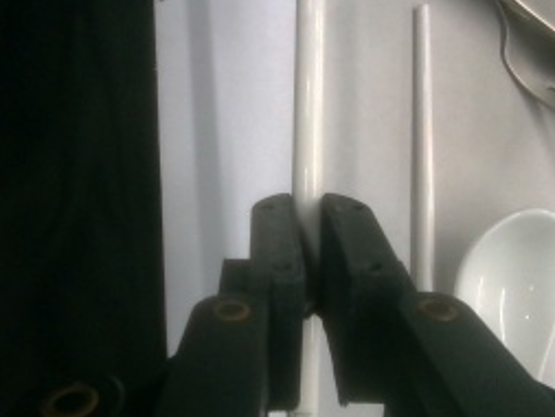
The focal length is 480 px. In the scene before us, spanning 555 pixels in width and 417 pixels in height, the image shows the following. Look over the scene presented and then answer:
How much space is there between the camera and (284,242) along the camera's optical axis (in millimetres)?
86

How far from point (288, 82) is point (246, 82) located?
0.044 feet

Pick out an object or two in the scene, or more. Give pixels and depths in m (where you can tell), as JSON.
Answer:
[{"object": "white ceramic spoon", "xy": [520, 266], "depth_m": 0.154}, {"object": "white chopstick", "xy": [308, 69]}]

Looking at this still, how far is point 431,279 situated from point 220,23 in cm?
10.7

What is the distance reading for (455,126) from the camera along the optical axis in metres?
0.164

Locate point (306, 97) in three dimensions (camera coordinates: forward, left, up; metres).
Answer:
(0.092, -0.005, 0.022)

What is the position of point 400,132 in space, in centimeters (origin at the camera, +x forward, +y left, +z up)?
(15.9, -4.1, 2.5)

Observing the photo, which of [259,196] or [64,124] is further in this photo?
[64,124]

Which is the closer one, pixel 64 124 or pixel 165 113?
pixel 165 113

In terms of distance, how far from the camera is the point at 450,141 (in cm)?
16.4

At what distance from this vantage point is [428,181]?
16.2 cm

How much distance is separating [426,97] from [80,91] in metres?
0.120

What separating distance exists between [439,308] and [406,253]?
0.305 ft

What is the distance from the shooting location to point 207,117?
145 mm

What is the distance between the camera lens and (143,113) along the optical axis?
0.485 feet

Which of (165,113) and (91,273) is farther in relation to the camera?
(91,273)

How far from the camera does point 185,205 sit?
0.143 meters

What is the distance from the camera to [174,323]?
143mm
